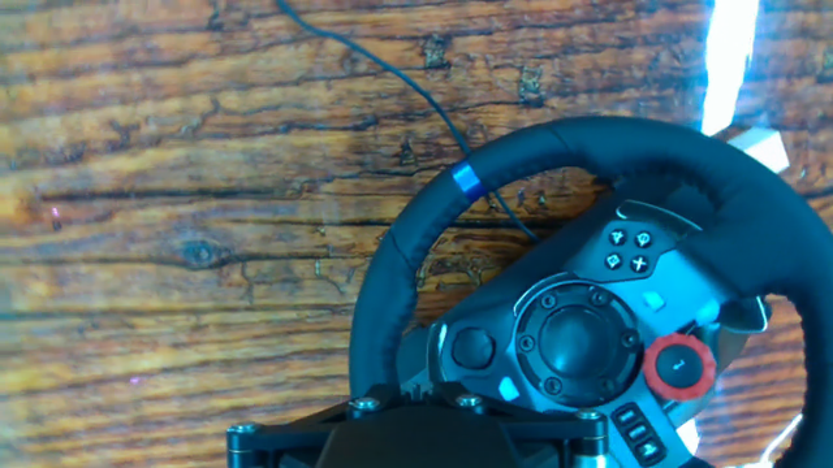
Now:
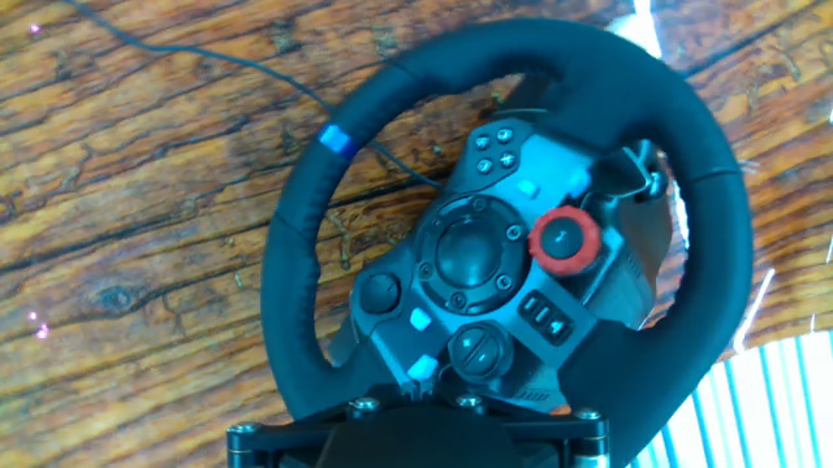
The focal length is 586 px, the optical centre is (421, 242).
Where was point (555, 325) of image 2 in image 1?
[648, 448]
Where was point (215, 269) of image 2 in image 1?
[299, 252]
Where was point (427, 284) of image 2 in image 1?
[524, 357]
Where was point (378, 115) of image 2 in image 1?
[516, 169]
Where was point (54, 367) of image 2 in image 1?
[119, 298]
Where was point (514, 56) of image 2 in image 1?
[677, 165]
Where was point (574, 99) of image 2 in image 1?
[726, 230]
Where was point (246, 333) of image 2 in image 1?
[309, 318]
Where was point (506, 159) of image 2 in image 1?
[639, 263]
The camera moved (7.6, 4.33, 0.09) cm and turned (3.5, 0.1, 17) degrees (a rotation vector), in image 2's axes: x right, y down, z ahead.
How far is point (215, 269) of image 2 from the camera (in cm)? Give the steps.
In image 1: (299, 252)
Lens distortion: small
Corrected for the turn = (299, 252) rotated by (-3.5, -0.1, -17) degrees = (311, 323)
Disparity in x = 311 - 215 = 96 px
Pixels from centre = 311 - 421 = -110 px
Depth = (focal length * move right - pixels from centre * move ahead) / disparity = (586 * 7.6 - (-110) * 0.09) / 96 = (4453.6 - (-9.9)) / 96 = 4463.5 / 96 = 46.5 cm
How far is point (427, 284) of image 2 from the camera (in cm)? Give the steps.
In image 1: (524, 357)
Lens distortion: small
Corrected for the turn = (524, 357) rotated by (-3.5, -0.1, -17) degrees = (559, 358)
Disparity in x = 559 - 427 = 132 px
Pixels from centre = 559 - 421 = 138 px
Depth = (focal length * move right - pixels from centre * move ahead) / disparity = (586 * 7.6 - 138 * 0.09) / 132 = (4453.6 - 12.42) / 132 = 4441.18 / 132 = 33.6 cm
